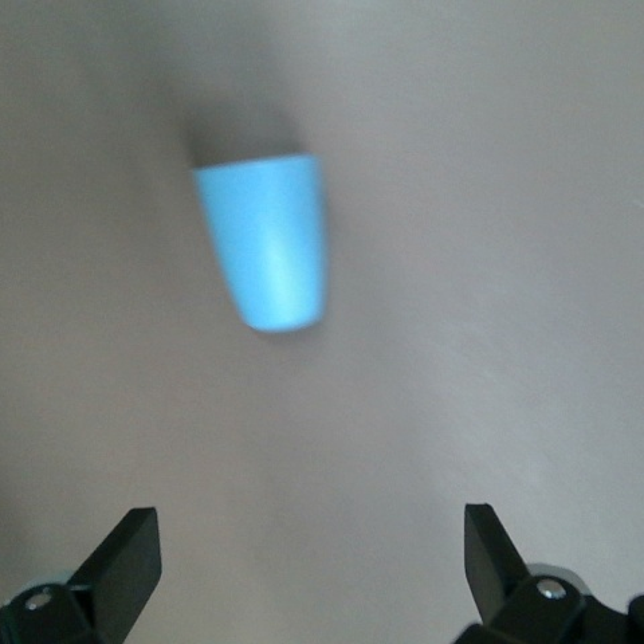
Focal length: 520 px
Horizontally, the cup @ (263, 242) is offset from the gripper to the left.
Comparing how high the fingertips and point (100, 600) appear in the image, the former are higher.
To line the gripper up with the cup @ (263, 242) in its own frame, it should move 4.3 cm left and 9.3 cm up.
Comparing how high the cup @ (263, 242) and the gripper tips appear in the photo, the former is higher.
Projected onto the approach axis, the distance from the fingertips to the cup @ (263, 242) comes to 19.9 cm.
